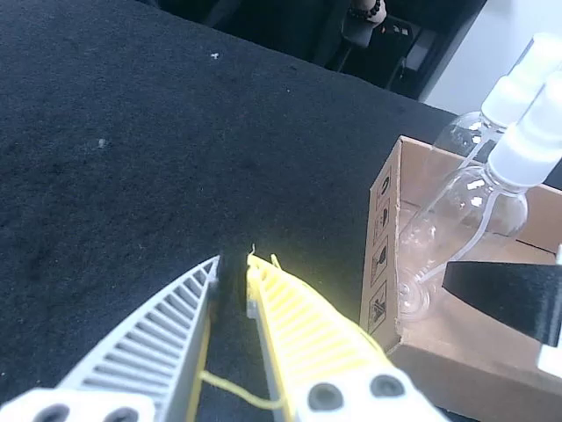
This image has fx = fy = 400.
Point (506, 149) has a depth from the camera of 17.3 cm.
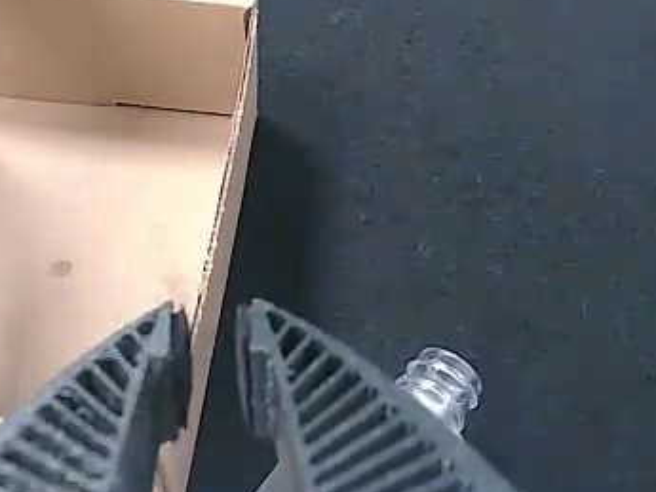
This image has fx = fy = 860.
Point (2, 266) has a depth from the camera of 27.5 cm.
